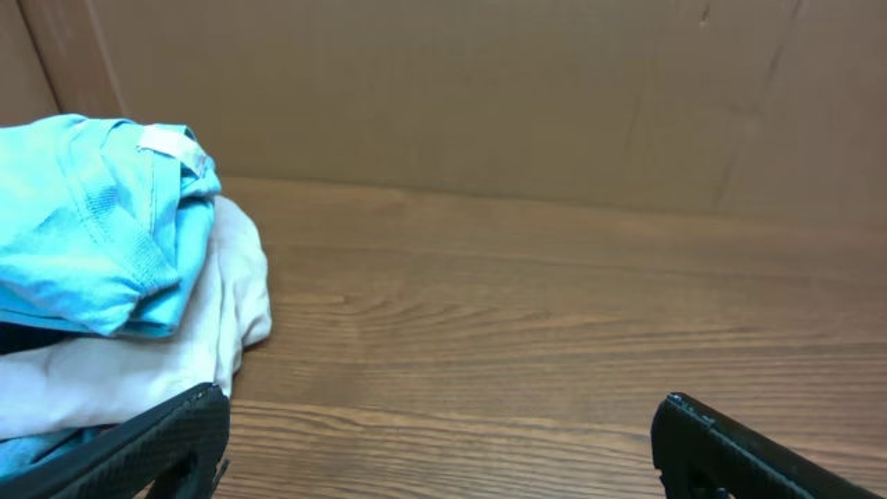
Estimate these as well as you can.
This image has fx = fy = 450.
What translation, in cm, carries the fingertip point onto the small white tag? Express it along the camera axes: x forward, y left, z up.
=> (21.4, 19.4, 11.0)
